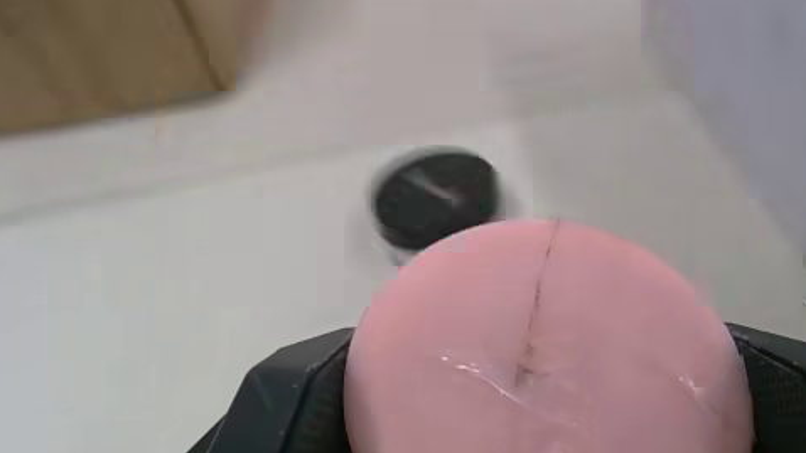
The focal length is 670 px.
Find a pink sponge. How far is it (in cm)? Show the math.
Pixel: (548, 405)
Edges: (346, 415), (751, 415)
Apparent span = 751 - 346 = 405 px
Physical span: about 5.0 cm
Distance = focal length * physical span / apparent span = 670 * 5.0 / 405 = 8.3 cm
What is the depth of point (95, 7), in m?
0.356
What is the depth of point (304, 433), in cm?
6.9
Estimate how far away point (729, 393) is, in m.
0.082
